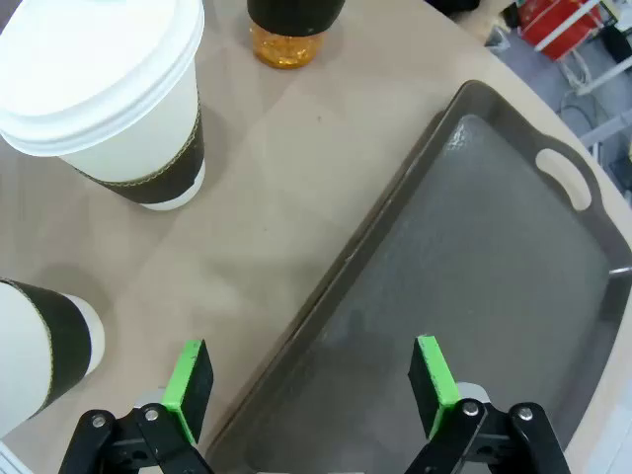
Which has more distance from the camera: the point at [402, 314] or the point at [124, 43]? The point at [402, 314]
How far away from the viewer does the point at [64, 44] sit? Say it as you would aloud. Eight centimetres
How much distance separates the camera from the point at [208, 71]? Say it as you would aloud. Twenty-six centimetres
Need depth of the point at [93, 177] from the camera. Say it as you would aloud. Fourteen centimetres
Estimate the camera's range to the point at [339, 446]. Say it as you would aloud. Twenty-four centimetres
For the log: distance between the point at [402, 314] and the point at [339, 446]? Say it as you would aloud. Eleven centimetres
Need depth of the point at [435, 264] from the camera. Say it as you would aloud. Twenty-seven centimetres
